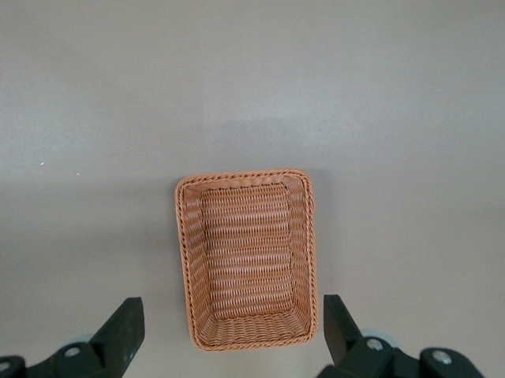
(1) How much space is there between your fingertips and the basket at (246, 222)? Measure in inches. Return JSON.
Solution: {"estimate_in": 17.3}
